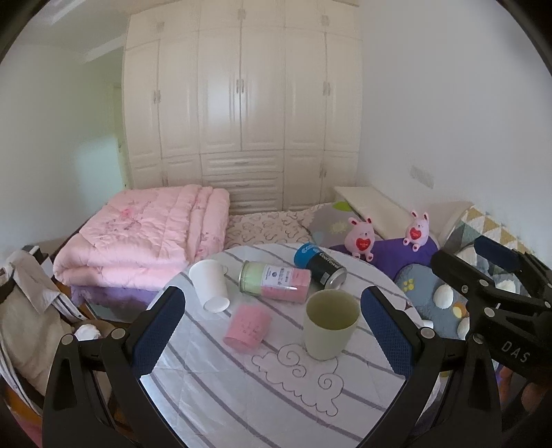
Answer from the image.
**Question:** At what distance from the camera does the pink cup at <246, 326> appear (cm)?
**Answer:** 29.0 cm

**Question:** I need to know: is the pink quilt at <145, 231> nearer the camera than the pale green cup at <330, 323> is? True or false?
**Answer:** False

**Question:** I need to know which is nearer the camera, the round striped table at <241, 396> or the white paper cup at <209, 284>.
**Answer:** The round striped table

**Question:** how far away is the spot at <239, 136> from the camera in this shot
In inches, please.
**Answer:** 70.9 in

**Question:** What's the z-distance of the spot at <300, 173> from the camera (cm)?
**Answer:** 202.0 cm

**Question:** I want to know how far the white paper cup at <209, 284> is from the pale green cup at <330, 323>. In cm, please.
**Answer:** 21.7 cm

